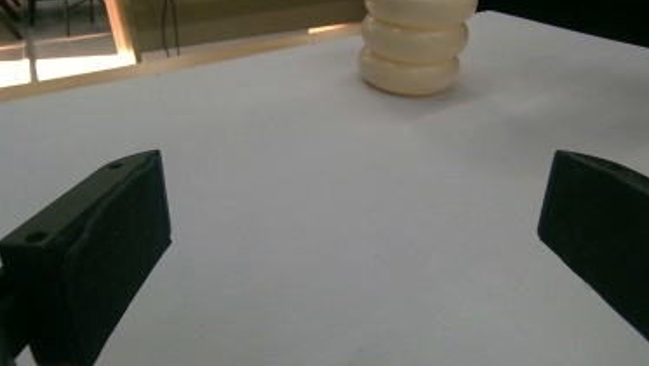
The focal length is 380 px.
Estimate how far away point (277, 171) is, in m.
0.267
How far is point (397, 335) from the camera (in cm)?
16.6
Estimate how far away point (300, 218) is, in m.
0.227
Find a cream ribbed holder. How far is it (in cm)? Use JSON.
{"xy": [420, 4], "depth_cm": 31.9}
